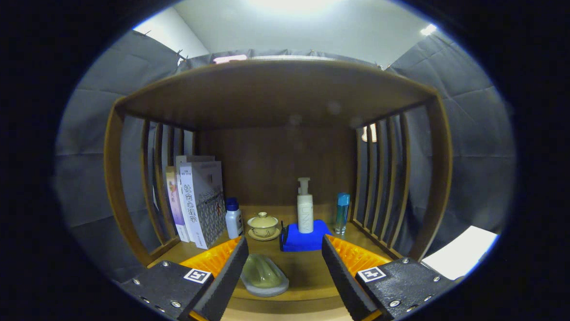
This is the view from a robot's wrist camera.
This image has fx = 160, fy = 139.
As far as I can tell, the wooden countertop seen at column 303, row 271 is 24cm from the camera.
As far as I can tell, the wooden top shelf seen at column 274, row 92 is 24cm from the camera.
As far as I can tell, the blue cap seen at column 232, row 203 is 37cm from the camera.
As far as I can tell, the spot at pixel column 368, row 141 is 40cm from the camera.
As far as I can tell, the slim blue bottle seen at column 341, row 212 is 40cm from the camera.
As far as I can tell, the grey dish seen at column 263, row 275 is 18cm from the camera.
